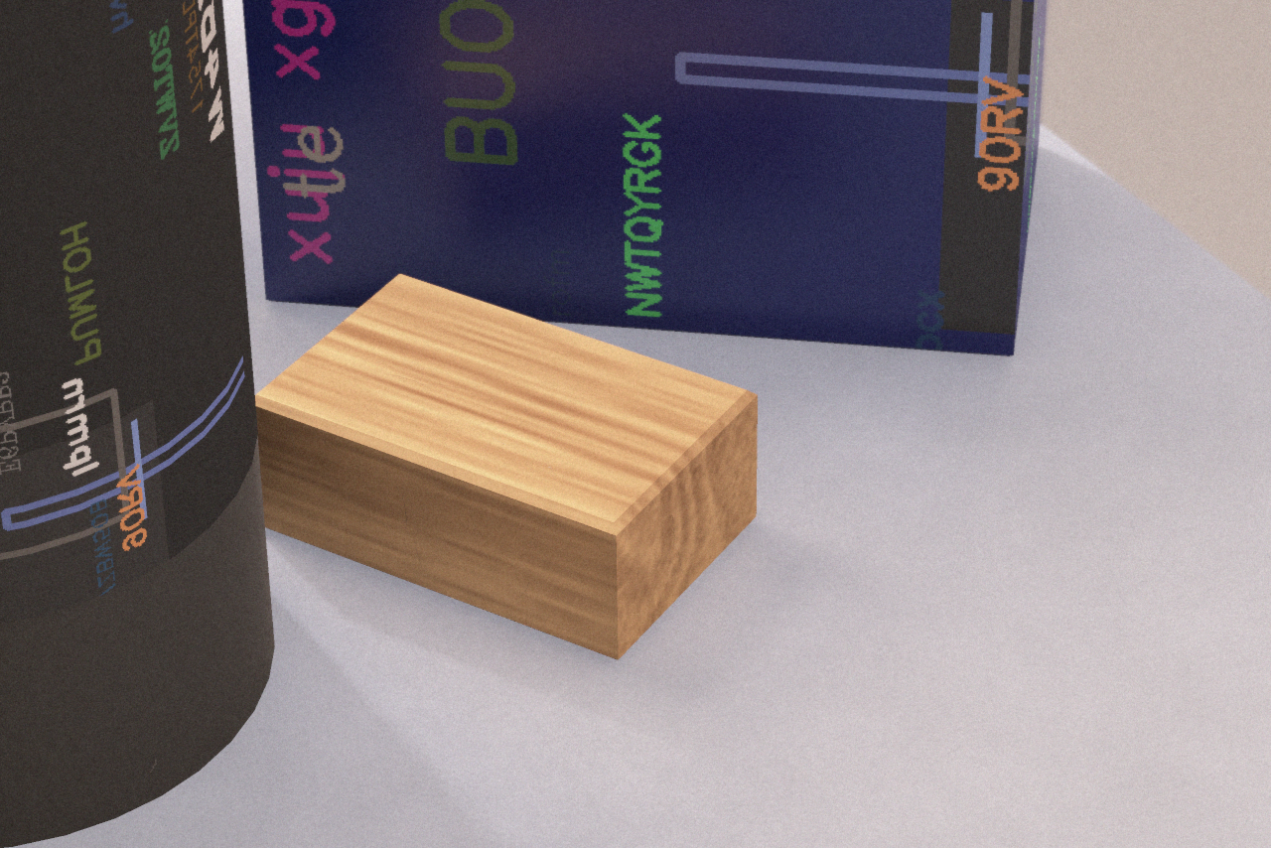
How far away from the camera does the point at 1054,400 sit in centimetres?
63.6

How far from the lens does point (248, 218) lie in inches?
26.92

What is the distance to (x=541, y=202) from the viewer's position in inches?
25.24

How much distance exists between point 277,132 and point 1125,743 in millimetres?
180

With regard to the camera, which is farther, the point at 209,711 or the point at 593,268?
the point at 593,268

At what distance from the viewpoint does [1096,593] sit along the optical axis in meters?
0.593

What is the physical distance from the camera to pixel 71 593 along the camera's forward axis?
0.527 m

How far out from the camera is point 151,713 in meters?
0.547

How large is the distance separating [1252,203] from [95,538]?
1.930 m

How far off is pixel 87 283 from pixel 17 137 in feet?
0.085

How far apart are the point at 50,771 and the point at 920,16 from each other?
0.605 ft

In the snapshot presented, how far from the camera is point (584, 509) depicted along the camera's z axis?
569mm

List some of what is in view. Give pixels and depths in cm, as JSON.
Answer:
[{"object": "block", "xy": [507, 463], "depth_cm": 57.9}]

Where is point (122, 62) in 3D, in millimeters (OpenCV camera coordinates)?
(-66, -46, 491)

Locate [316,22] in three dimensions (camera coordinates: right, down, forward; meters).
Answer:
(-0.052, -0.066, 0.627)

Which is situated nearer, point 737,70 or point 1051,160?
point 737,70

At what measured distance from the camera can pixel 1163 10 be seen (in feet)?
8.507
